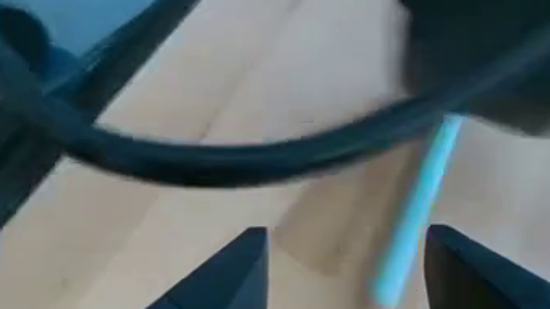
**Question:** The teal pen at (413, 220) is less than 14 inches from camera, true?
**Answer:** Yes.

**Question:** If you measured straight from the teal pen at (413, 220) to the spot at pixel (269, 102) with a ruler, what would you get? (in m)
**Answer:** Looks like 0.086 metres.

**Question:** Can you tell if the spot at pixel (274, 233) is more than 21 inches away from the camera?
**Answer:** No.

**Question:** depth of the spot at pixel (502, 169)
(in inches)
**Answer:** Estimated at 8.7 inches.

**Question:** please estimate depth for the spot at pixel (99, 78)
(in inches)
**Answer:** 10.3 inches, roughly.

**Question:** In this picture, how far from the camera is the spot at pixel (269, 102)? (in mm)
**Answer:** About 248 millimetres.

